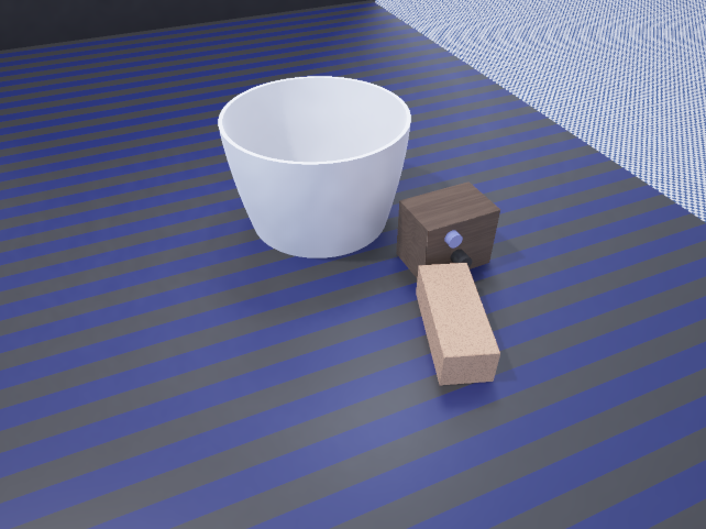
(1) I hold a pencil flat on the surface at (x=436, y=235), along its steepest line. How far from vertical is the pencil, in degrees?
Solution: About 1°.
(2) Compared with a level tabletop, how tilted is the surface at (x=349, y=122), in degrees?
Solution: About 82°.
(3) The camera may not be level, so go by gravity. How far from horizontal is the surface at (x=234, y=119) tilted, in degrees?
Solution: About 86°.
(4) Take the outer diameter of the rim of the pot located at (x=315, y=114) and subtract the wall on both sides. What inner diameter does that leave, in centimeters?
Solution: About 22 centimeters.
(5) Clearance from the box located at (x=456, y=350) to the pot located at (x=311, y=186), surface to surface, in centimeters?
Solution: About 9 centimeters.
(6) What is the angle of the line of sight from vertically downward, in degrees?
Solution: About 50°.
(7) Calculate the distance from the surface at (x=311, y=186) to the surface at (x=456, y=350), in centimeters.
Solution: About 24 centimeters.
